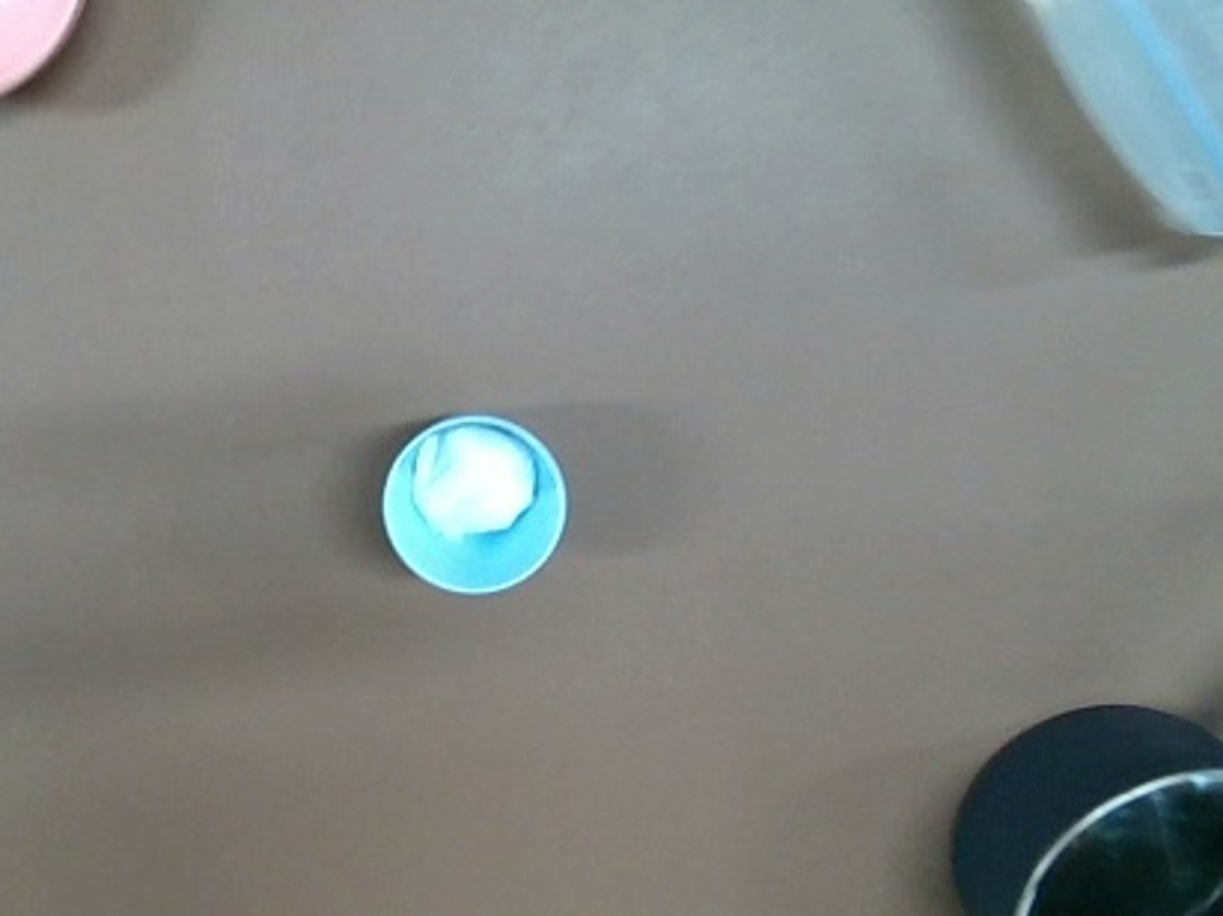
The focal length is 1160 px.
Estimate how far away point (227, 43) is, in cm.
51.4
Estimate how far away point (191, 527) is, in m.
0.57
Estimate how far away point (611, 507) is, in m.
0.57
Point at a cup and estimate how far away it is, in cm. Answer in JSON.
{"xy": [474, 489], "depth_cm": 54.1}
